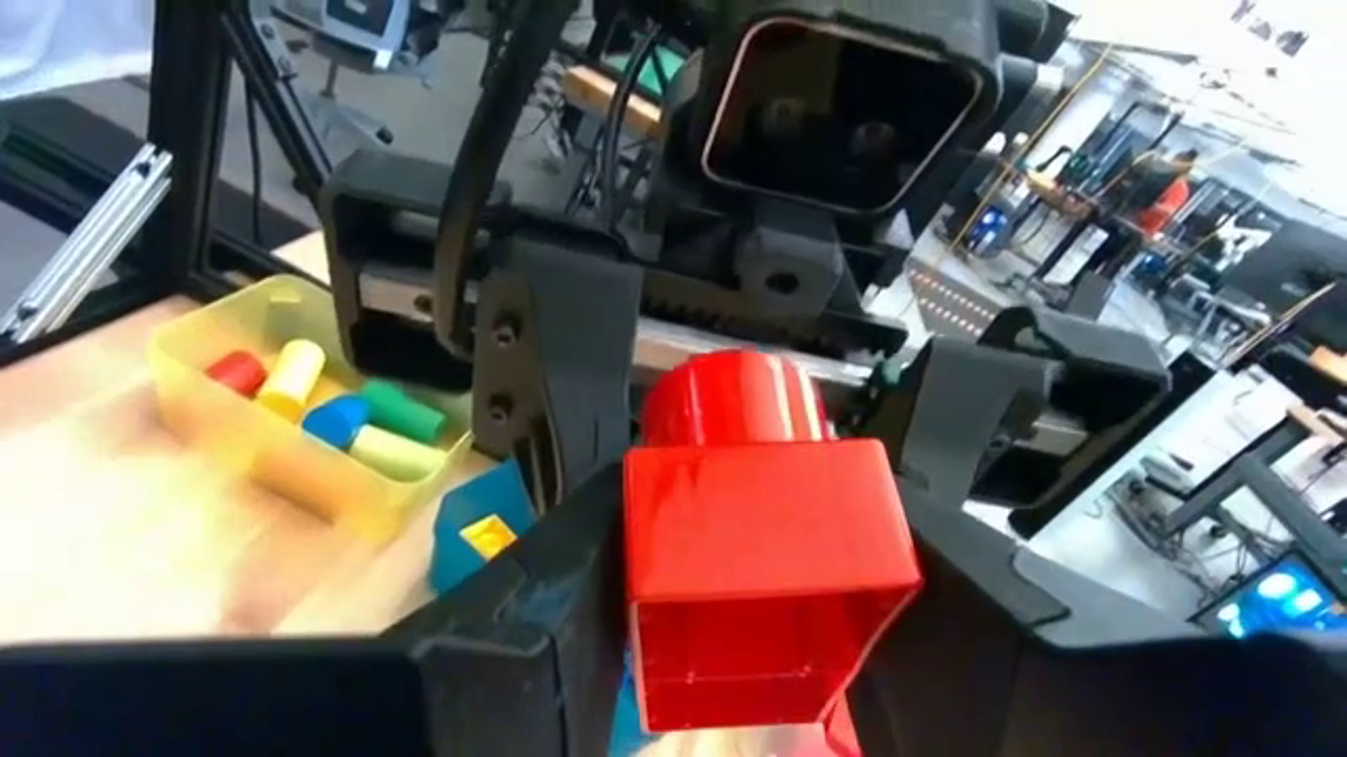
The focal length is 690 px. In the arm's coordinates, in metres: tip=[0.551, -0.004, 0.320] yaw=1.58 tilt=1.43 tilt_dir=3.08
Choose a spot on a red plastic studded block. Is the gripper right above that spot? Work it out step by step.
Red plastic studded block: pixel (773, 579)
Spot straight below the gripper: (730, 493)
Offset right in the picture ≈ -0.006 m, ignoring height (the point only appears right of the landing spot because of the viewpoint)
Offset up in the picture ≈ -0.033 m
Picture right, in the arm's axes = (cos(yaw), sin(yaw)) = (cos(1.58), sin(1.58)) = (-0.009, 1.000)
Picture up, in the arm's axes = (-sin(yaw), cos(yaw)) = (-1.000, -0.009)
Move = offset right * picture right + offset up * picture up = -0.006 * (-0.009, 1.000) + (-0.033) * (-1.000, -0.009) = (0.033, -0.006) m
New position = tip + move = (0.551, -0.004) + (0.033, -0.006) = (0.584, -0.010) m
Length of the move = sqrt(0.033^2 + (-0.006)^2) = 0.034 m
Lined up (within 0.02 m)? 0.034 >= 0.02, so no
